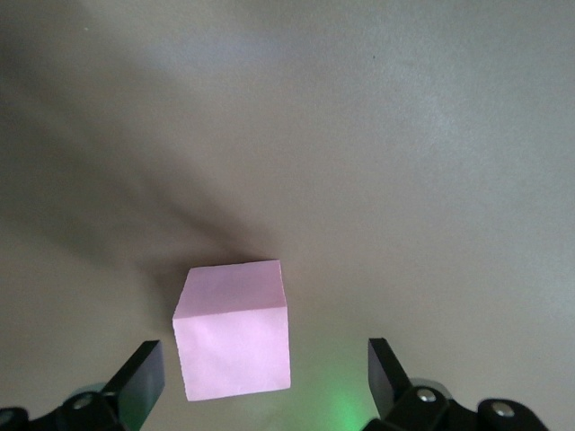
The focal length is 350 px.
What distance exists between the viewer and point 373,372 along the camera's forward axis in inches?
5.51

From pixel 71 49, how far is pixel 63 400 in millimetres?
255

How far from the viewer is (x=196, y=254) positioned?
0.774ft

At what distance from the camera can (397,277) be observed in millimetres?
258

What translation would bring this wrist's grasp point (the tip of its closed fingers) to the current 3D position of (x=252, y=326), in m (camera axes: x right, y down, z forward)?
(-0.010, 0.000, 0.027)

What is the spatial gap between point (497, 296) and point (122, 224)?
282 millimetres

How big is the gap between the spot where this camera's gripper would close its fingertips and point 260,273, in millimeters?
66

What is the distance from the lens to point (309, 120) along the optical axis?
0.689ft

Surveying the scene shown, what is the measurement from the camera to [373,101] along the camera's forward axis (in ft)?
0.686

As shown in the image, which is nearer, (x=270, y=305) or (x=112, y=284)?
(x=270, y=305)

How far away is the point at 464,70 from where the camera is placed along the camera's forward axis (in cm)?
20.7

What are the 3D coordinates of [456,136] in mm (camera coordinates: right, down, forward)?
(107, -51, 222)

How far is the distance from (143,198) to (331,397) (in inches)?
8.82

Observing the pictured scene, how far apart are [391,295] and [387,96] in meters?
0.144

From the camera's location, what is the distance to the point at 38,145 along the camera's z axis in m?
0.200

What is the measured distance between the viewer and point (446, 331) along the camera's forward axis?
0.922 feet

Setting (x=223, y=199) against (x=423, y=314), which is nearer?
(x=223, y=199)

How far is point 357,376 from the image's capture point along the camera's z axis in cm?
29.1

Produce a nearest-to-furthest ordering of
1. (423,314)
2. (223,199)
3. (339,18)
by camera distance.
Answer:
1. (339,18)
2. (223,199)
3. (423,314)

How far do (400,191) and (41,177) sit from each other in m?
0.225

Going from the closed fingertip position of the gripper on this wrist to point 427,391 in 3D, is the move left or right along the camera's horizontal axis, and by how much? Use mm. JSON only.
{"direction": "right", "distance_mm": 53}

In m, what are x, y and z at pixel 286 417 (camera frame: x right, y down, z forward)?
(-0.003, 0.174, 0.300)

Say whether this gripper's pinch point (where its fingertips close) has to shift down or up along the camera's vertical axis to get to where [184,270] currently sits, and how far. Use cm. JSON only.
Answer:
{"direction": "up", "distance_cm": 2.3}

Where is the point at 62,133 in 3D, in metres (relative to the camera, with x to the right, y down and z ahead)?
(-0.132, -0.048, 0.199)

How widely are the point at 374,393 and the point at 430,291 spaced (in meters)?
0.147

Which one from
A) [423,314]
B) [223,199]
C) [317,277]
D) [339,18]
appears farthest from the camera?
[423,314]

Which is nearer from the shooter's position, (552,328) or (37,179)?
(37,179)
